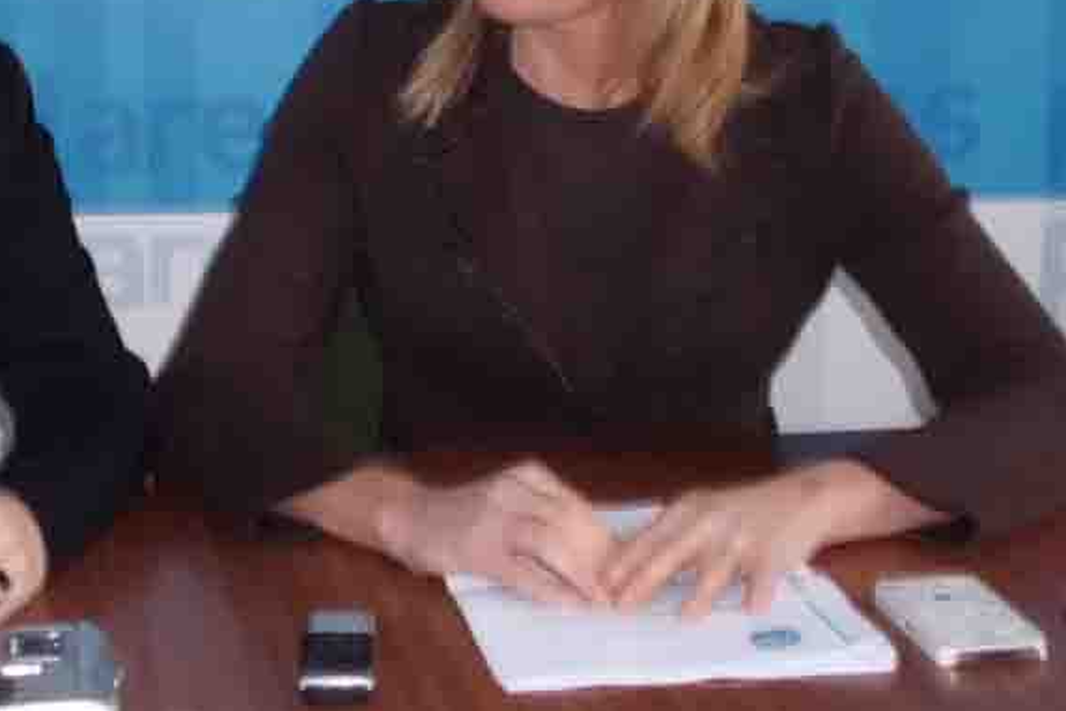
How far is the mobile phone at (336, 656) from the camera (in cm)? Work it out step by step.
Edges: (336, 608), (336, 703)
Real size parallel to the image plane ≈ 5.0 cm
Size in the image = 703 − 608 = 95 px
Focal length ≈ 2690 px
Distance from the camera = focal length × real size ÷ size in the image = 2690 × 5.0 ÷ 95 = 141.6 cm
